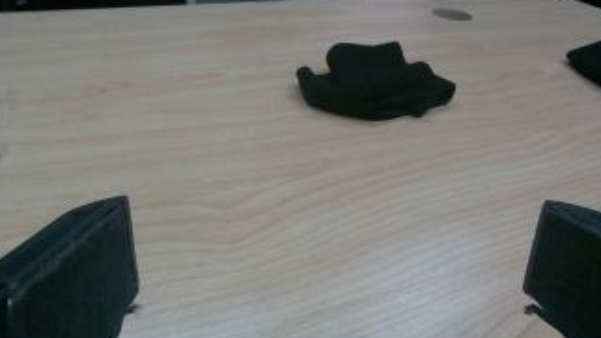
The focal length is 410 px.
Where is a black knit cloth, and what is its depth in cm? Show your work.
Position in the image: (376, 88)
Edges: (299, 82), (448, 82)
Apparent size = 448 - 299 = 149 px
Actual size ~ 11.4 cm
Depth = focal length * actual size / apparent size = 410 * 11.4 / 149 = 31.4 cm
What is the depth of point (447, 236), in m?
0.206
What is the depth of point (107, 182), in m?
0.224
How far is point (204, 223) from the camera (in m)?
0.204
